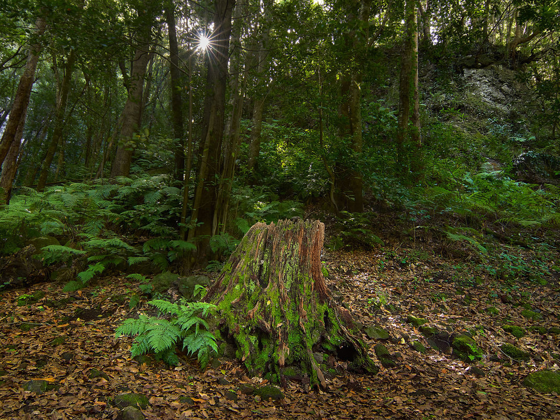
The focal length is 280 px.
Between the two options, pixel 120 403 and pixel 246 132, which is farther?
pixel 246 132

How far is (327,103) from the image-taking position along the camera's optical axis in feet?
24.0

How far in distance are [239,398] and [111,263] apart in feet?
11.8

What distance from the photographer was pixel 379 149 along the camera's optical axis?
26.1 ft

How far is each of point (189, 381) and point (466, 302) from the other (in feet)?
15.9

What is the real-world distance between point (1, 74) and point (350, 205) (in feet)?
75.2

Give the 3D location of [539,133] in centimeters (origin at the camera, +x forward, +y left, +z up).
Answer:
(1197, -1084, 322)

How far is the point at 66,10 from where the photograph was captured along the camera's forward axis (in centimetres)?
392

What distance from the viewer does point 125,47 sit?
475 cm

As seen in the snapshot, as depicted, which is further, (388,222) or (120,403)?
(388,222)

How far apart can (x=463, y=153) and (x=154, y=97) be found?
57.0 ft

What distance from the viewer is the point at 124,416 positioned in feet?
6.61

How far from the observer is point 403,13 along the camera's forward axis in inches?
329

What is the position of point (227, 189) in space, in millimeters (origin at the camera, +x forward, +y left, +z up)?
(5488, 1044, 401)

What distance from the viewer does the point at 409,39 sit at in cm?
816

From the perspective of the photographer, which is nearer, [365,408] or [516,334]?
[365,408]

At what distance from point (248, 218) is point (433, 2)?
876 centimetres

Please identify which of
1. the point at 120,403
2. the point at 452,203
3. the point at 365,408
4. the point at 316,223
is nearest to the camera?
the point at 120,403

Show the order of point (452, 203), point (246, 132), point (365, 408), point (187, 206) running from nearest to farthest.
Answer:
point (365, 408), point (187, 206), point (452, 203), point (246, 132)

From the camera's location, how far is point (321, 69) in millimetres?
6937

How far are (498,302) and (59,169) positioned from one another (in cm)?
1653

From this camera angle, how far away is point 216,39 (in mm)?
5132

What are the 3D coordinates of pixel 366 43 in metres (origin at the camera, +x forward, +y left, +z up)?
(7.01, -2.15, 4.15)
